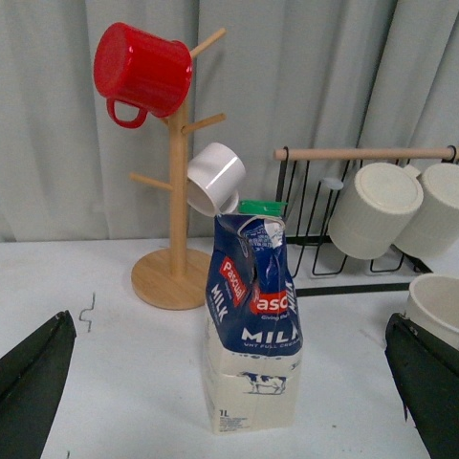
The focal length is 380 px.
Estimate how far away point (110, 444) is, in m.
0.33
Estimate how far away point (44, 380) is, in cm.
8.3
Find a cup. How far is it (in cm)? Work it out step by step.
Location: (142, 71)
Edge pixels: (93, 65), (185, 95)
Span in pixels = sqrt((185 - 93)^2 + (95 - 65)^2) = 97 px
True span ≈ 9.2 cm
Distance = focal length * true span / span in pixels = 380 * 9.2 / 97 = 36.0 cm
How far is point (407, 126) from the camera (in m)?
0.52
